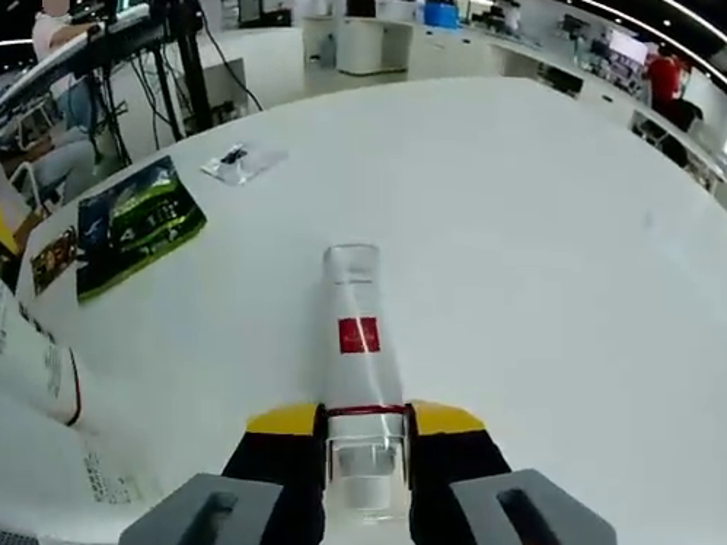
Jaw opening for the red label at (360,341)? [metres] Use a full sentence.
A grasp on the red label at (360,341) requires a jaw opening of about 0.015 metres.
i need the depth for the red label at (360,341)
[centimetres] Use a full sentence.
The range from the camera to the red label at (360,341) is 11.4 centimetres.
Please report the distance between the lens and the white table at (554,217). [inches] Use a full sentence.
Measured from the camera, the white table at (554,217) is 8.7 inches away.
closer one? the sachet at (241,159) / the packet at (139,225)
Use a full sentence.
Weighing the sachet at (241,159) against the packet at (139,225) for camera distance, the nearer is the packet.
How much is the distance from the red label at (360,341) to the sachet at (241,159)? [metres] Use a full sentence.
From the red label at (360,341) to the sachet at (241,159) it is 0.229 metres.
